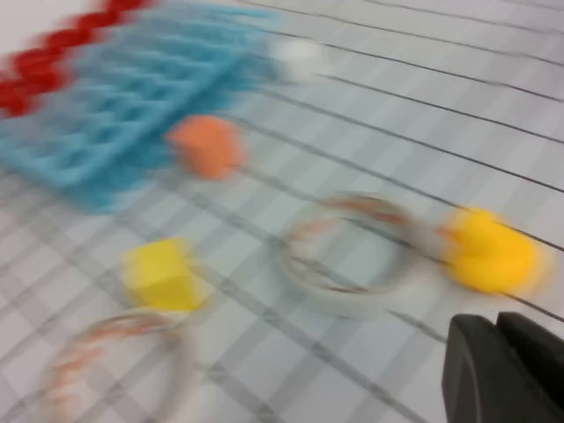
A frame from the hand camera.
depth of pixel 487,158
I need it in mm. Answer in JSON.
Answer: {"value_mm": 396}
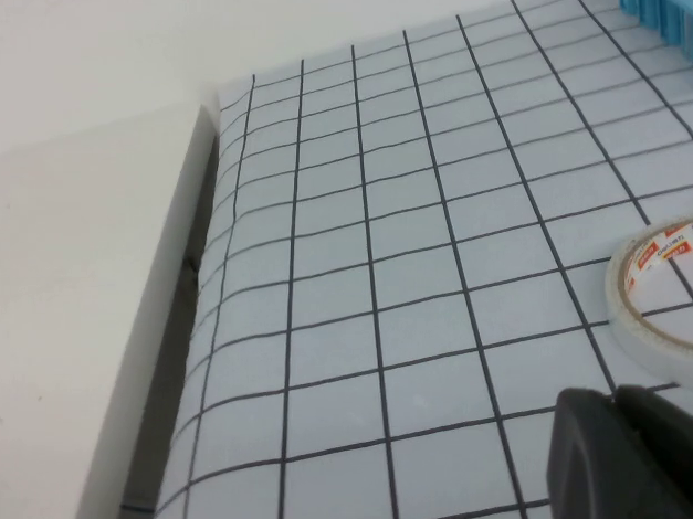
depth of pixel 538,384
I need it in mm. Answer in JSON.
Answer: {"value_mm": 290}
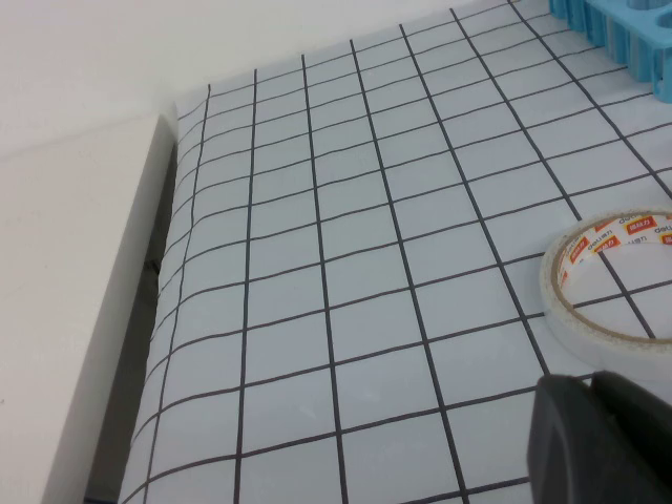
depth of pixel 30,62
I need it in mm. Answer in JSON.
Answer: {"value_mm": 620}
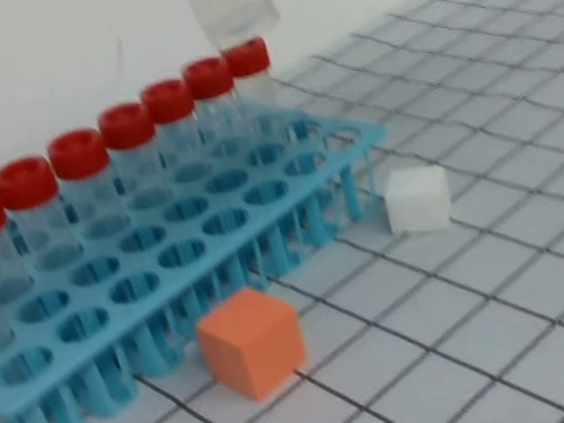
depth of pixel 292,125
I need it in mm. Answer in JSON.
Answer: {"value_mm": 618}
